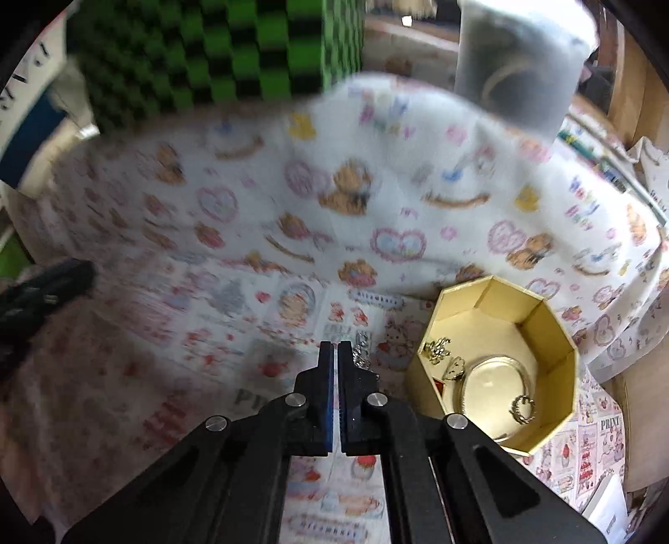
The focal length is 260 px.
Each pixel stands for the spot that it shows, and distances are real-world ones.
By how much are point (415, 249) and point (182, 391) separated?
180 millimetres

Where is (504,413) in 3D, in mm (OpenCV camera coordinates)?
(115, 89, 128)

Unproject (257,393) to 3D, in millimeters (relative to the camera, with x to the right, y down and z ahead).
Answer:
(-48, 69, 144)

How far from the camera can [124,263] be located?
0.203 metres

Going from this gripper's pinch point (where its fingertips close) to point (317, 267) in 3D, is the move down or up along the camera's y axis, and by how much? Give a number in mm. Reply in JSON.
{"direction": "up", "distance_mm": 48}

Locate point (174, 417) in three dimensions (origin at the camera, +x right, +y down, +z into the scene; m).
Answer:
(-0.103, 0.087, 0.124)

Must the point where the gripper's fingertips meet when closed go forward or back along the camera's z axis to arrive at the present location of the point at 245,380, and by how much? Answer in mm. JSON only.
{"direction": "forward", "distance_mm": 19}

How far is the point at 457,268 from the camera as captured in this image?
0.539ft

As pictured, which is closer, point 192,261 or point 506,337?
point 506,337

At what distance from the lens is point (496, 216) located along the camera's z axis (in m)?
0.127

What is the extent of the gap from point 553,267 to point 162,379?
289 millimetres

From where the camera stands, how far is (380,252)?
0.553 feet

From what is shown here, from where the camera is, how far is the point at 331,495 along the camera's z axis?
104 millimetres

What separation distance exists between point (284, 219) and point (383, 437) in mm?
143

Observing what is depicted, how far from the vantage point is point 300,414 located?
0.072 meters

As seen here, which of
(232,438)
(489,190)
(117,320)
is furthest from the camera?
(117,320)

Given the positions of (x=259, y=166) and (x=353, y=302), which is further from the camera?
(x=353, y=302)

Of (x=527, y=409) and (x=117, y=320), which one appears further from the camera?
(x=117, y=320)

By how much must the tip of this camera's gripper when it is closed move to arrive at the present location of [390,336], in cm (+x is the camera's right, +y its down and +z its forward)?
(3.8, 0.2, 4.5)

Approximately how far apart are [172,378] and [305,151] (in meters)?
0.166

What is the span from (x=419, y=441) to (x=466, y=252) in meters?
0.131

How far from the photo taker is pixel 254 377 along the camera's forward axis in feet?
0.492

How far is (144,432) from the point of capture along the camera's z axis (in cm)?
11.2

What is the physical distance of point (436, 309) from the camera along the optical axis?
5.66 inches

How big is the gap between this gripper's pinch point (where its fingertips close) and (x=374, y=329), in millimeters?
54

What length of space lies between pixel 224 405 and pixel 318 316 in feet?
0.295

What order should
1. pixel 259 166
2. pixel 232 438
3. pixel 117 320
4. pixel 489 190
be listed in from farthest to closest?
pixel 117 320 → pixel 259 166 → pixel 489 190 → pixel 232 438
